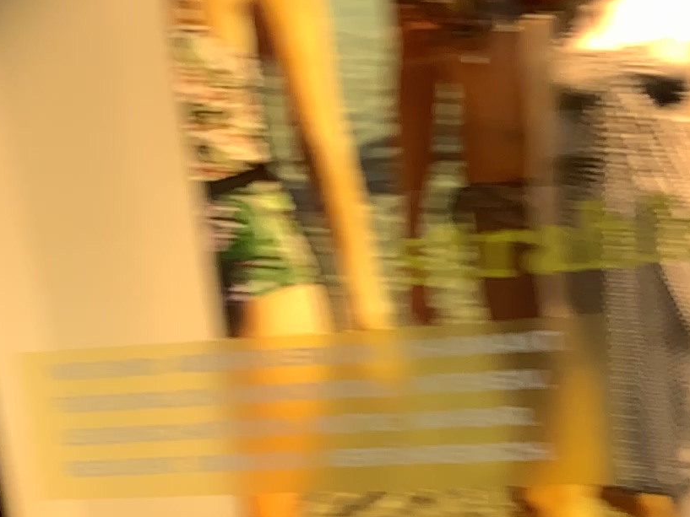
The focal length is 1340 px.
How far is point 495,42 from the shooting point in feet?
9.78

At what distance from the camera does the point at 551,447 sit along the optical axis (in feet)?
9.18

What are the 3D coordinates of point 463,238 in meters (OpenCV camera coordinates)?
(0.27, -0.04, 3.14)

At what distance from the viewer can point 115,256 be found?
11.1 feet

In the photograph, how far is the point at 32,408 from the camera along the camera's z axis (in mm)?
2708

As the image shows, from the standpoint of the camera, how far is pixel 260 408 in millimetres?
2587

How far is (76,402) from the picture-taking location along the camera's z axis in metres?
2.67

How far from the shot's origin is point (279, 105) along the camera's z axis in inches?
125

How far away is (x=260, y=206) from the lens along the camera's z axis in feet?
10.7

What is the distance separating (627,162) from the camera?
2.75 meters

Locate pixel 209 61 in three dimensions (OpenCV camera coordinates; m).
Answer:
(-0.32, -0.46, 3.17)
